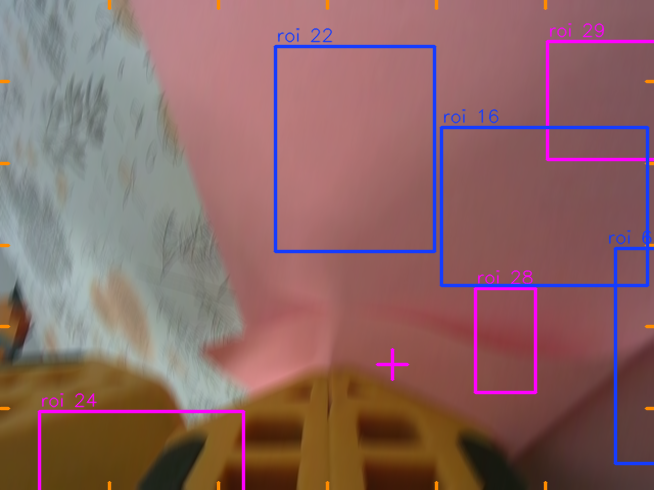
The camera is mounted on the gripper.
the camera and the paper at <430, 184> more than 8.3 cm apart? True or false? false
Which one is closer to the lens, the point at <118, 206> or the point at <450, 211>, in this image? the point at <450, 211>
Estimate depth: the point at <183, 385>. 16.7 cm
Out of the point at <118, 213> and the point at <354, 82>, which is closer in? the point at <354, 82>
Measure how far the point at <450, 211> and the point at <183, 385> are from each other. 14.8 cm
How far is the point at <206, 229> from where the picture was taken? 11.5 cm
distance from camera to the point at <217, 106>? 9.3 cm
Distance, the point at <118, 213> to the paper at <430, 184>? 14.1 cm
